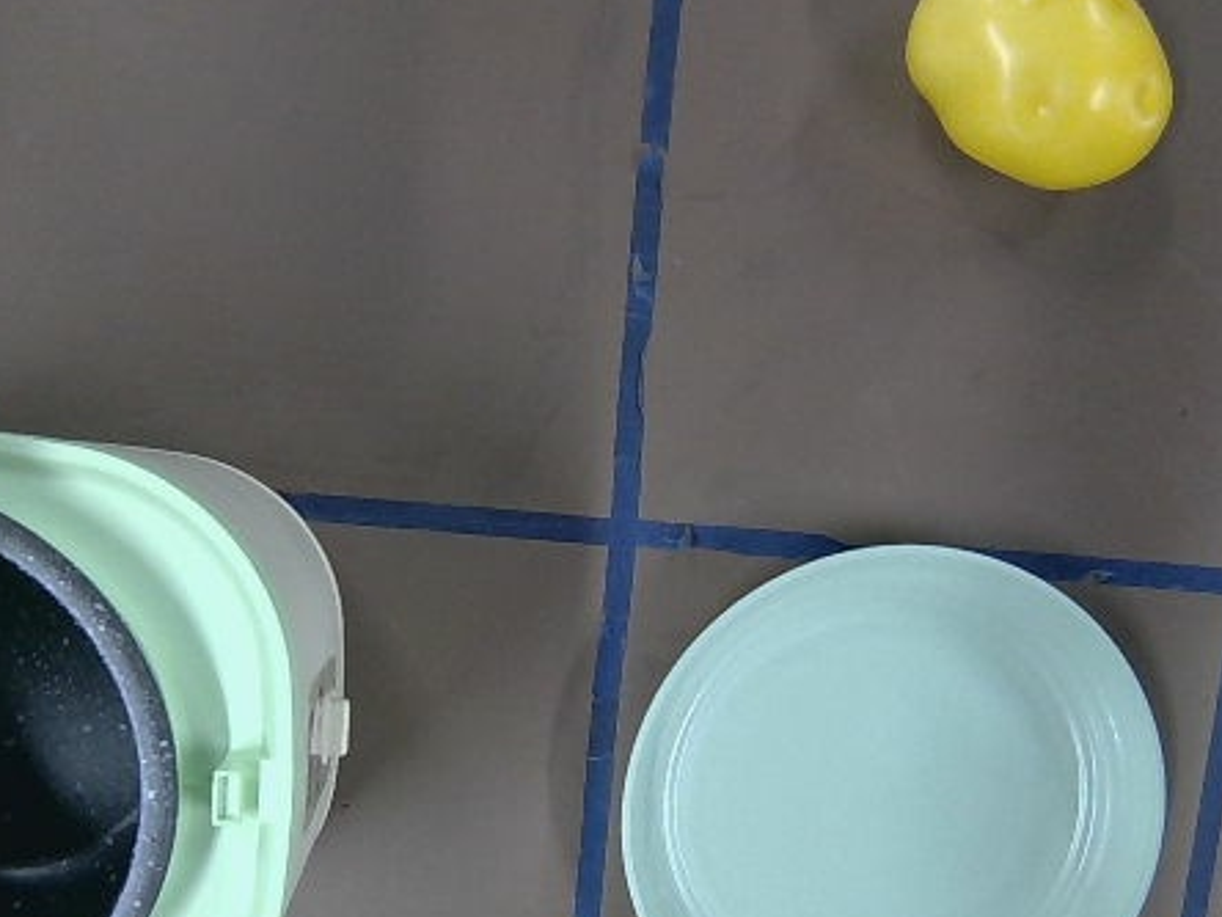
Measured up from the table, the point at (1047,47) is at four centimetres.
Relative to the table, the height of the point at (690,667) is two centimetres.
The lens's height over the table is forty-seven centimetres.
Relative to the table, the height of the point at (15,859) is six centimetres.
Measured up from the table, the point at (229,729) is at seventeen centimetres.
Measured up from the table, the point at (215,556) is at seventeen centimetres.
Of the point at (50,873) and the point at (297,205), the point at (297,205) is lower.
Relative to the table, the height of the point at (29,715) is five centimetres.
